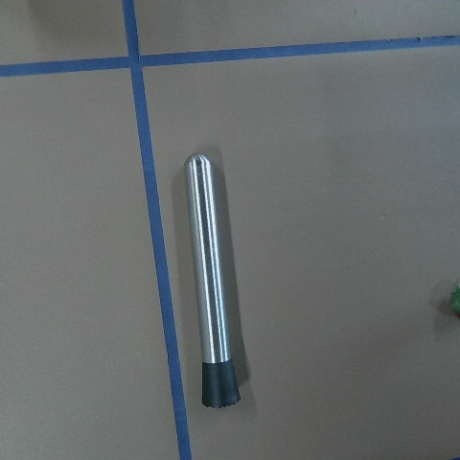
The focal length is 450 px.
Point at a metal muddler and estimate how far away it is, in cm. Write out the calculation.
Pixel: (219, 383)
Edges: (203, 156), (221, 406)
Span in the image = sqrt((221 - 203)^2 + (406 - 156)^2) = 251 px
Physical span: about 20.7 cm
Distance from the camera = focal length * physical span / span in the image = 450 * 20.7 / 251 = 37.1 cm
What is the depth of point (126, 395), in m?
0.375
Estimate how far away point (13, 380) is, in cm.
36.2
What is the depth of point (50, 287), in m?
0.368
